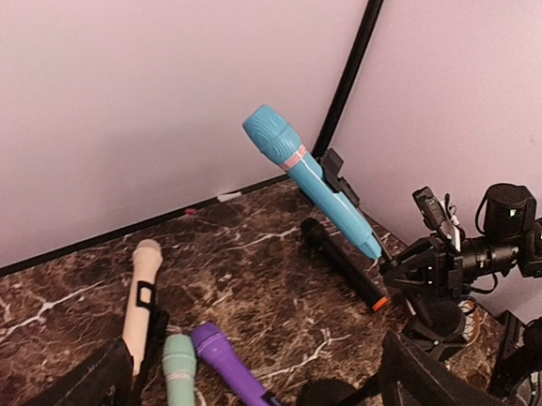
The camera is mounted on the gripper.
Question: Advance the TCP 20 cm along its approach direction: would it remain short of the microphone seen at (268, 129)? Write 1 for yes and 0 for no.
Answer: 1

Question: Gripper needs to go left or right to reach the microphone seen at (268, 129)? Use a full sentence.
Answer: The lateral correction needed for the microphone seen at (268, 129) is to the right.

